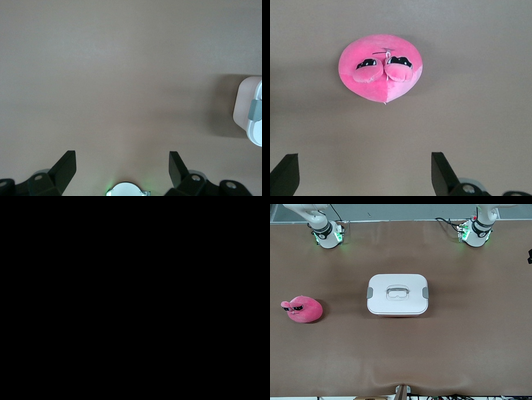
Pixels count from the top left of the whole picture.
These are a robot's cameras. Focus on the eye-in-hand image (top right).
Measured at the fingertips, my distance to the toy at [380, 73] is 250mm.
